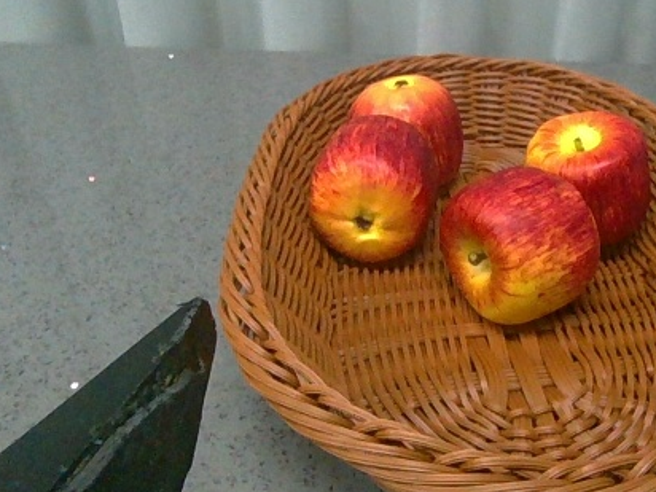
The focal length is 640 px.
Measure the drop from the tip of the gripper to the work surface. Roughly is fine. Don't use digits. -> fifteen centimetres
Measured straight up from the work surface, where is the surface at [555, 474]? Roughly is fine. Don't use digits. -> seven centimetres
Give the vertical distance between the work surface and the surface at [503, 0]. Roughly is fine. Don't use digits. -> five centimetres
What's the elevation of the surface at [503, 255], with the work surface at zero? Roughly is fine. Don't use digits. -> six centimetres
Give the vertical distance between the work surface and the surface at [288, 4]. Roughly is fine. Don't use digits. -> five centimetres
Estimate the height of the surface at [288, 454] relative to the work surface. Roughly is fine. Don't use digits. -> zero centimetres
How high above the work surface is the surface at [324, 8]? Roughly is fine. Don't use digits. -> four centimetres
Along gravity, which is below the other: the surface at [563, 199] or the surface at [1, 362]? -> the surface at [1, 362]
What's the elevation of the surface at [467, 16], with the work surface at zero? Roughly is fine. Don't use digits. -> four centimetres
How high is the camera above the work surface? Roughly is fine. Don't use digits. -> twenty-two centimetres
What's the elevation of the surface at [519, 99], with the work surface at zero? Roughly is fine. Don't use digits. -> five centimetres
